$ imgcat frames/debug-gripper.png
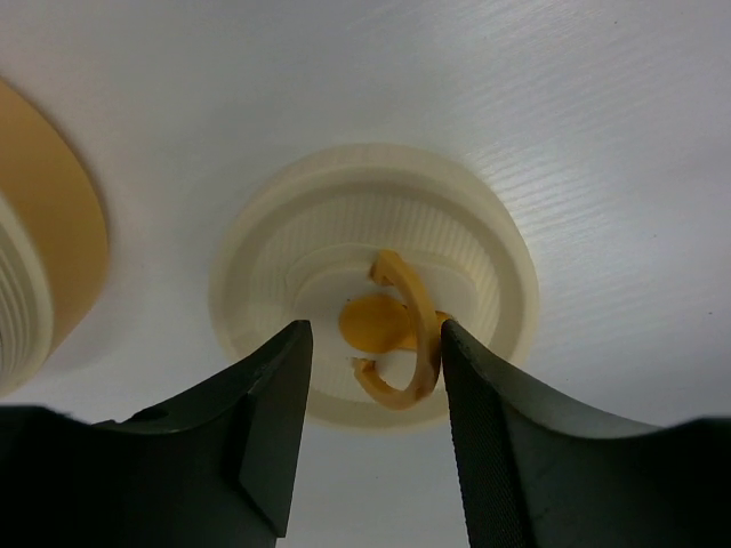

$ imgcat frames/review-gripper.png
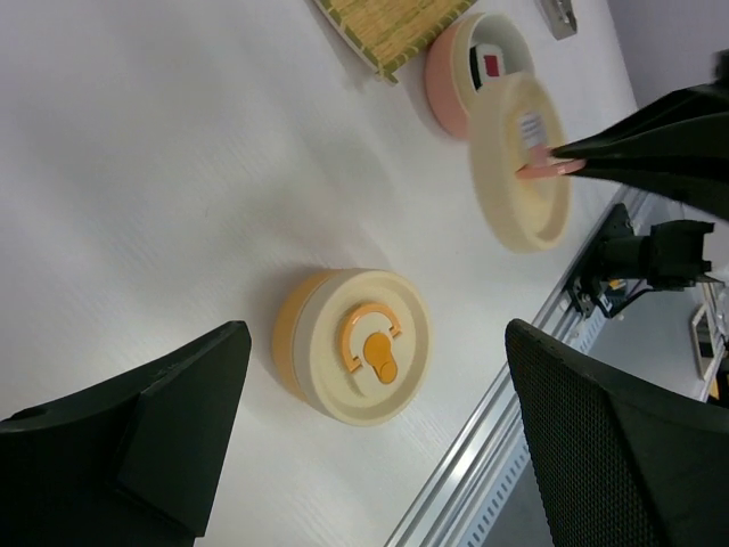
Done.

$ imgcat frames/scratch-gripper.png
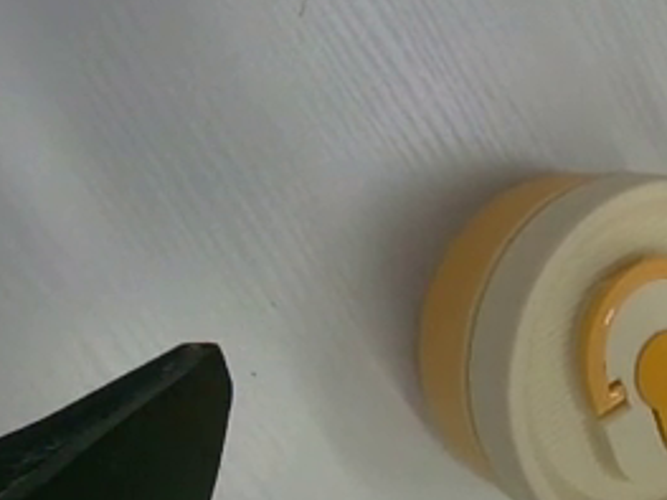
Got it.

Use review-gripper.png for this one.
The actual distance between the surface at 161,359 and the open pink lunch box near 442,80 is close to 386 millimeters.
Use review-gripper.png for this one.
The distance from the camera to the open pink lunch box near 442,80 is 414 millimeters.
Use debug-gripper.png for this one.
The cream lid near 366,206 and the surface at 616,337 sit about 119 millimeters from each other.
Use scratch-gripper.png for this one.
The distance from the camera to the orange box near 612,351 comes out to 282 millimeters.
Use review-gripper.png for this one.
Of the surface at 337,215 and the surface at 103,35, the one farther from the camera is the surface at 337,215.
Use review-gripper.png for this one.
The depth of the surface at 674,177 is 224 millimeters.
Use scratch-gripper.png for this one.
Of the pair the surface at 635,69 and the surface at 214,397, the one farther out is the surface at 635,69.
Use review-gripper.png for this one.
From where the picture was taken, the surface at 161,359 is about 106 millimeters away.
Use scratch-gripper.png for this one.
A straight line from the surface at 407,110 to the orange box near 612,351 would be 101 millimeters long.
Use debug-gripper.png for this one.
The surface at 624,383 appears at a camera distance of 191 millimeters.
